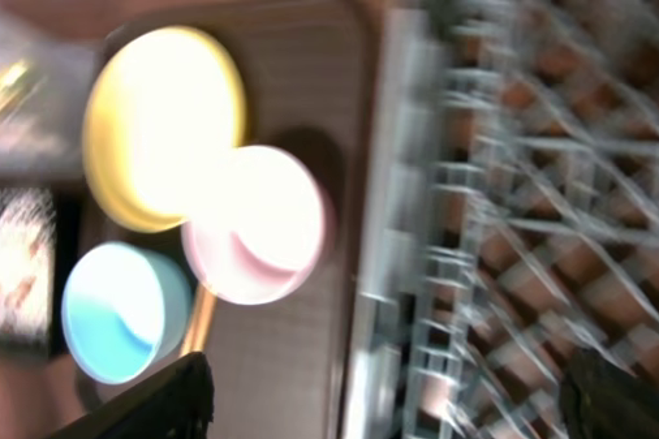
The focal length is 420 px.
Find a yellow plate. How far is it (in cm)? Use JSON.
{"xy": [166, 108], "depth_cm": 40.7}
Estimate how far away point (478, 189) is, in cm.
29.6
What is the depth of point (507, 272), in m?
0.296
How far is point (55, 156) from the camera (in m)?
0.460
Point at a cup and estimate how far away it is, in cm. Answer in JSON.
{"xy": [125, 311], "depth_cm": 42.0}
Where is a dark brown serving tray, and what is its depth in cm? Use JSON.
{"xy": [298, 44], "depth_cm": 35.9}
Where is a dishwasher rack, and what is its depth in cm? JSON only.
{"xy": [585, 222], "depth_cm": 27.3}
